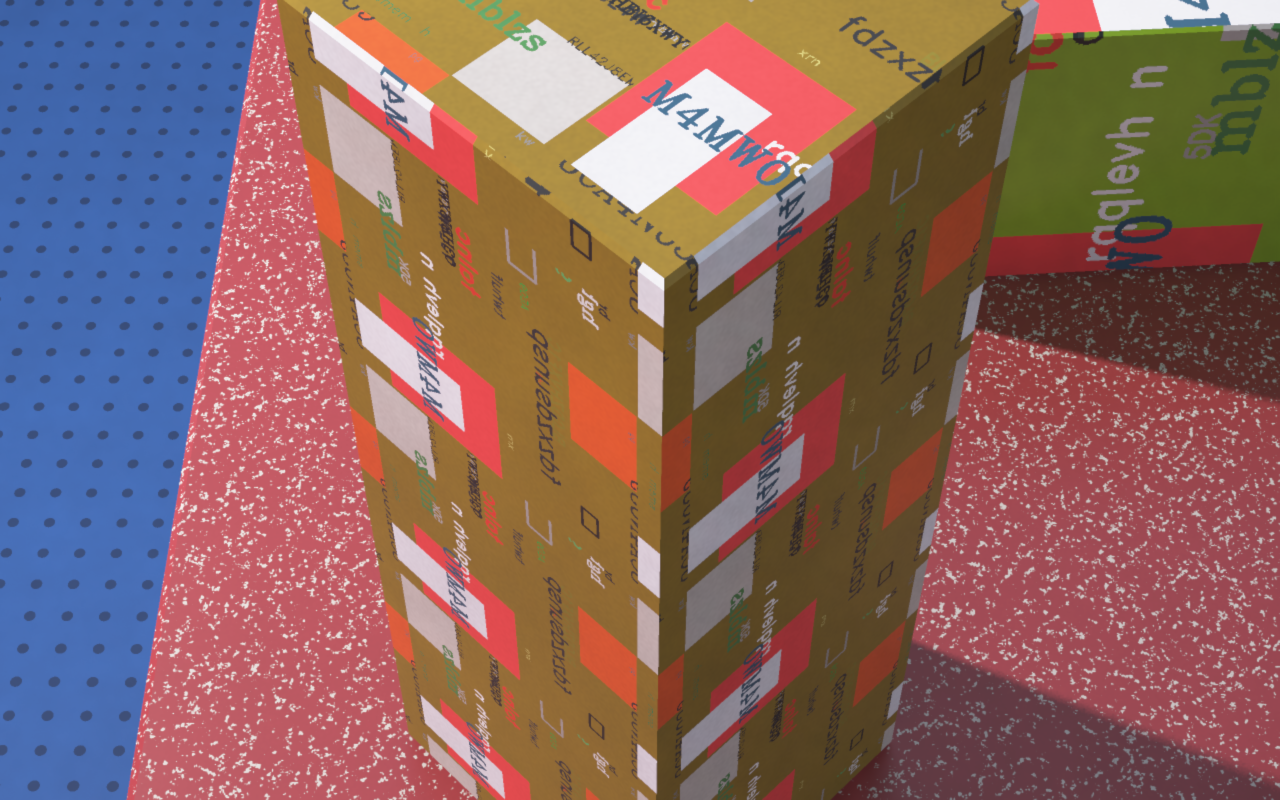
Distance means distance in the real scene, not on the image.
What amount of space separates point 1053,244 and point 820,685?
160mm

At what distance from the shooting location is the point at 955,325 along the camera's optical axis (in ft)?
1.004

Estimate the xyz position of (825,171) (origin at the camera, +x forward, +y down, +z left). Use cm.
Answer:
(24.5, -2.7, -2.2)

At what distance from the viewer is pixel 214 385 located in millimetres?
469

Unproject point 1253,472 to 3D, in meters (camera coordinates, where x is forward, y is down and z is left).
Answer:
(0.455, 0.016, -0.133)

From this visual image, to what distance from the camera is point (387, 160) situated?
267 mm

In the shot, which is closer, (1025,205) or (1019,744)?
(1019,744)

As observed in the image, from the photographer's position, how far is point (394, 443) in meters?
0.325

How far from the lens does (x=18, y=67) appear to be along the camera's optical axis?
1.601 m

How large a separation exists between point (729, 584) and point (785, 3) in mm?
85

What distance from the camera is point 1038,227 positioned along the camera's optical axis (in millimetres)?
475

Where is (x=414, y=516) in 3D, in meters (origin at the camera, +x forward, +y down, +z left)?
(0.338, 0.019, 0.036)

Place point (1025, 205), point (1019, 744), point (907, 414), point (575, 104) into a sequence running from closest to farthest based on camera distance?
point (575, 104) < point (907, 414) < point (1019, 744) < point (1025, 205)

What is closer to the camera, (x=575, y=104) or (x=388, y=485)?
(x=575, y=104)

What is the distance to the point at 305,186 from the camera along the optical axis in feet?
1.659

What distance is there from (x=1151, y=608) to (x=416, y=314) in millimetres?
206

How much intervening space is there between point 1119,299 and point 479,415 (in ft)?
0.767

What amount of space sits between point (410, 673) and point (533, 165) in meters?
0.169

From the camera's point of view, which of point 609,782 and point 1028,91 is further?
point 1028,91

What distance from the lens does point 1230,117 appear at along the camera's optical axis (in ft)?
1.480

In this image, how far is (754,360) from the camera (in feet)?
0.859

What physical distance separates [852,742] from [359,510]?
4.74 inches

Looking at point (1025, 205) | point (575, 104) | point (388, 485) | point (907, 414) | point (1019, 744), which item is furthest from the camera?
point (1025, 205)
